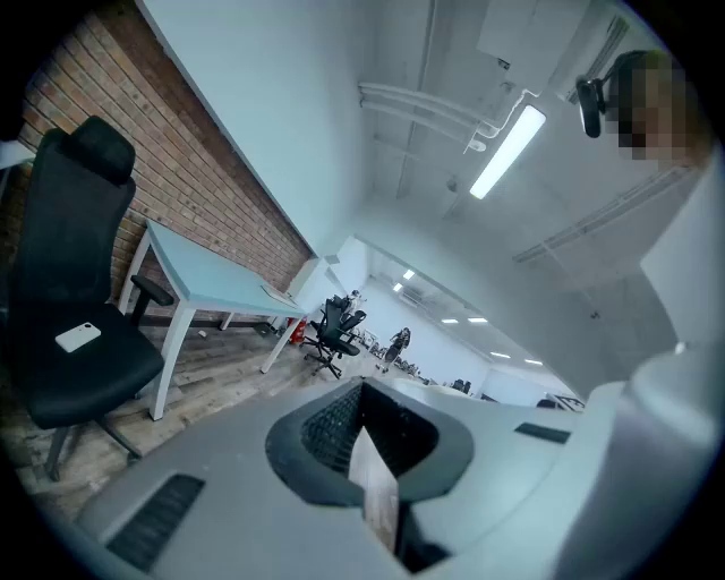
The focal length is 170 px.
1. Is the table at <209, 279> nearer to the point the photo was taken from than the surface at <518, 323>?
Yes
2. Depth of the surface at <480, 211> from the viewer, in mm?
That's 2378 mm.
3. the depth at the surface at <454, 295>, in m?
Its depth is about 2.775 m.
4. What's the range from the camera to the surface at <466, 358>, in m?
About 6.535 m from the camera.
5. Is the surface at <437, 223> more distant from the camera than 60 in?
Yes
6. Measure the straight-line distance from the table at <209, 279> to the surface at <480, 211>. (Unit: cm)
Close to 347.4 cm.
